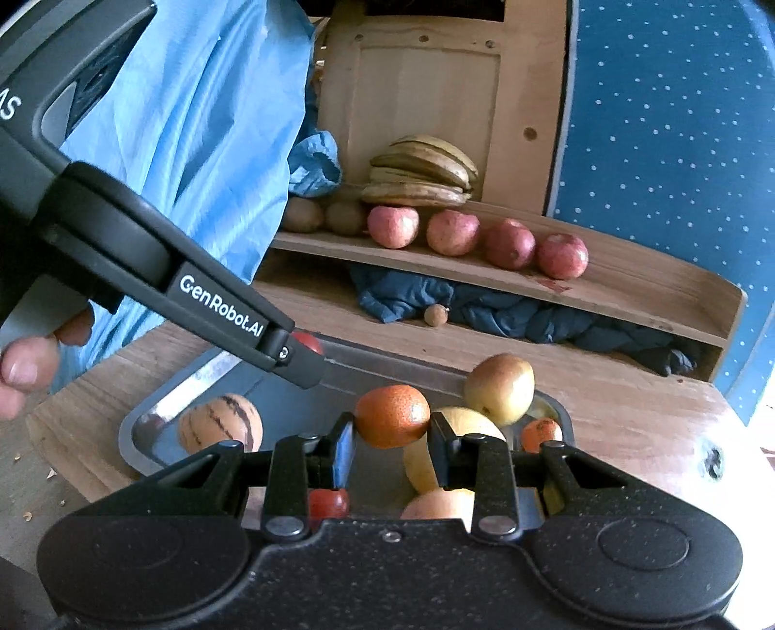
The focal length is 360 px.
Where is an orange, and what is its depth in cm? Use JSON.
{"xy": [394, 414], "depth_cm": 13.2}
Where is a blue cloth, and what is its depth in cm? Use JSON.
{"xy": [197, 123], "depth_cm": 29.2}
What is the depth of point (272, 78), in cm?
38.0
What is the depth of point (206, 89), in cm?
27.9
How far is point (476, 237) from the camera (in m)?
0.429
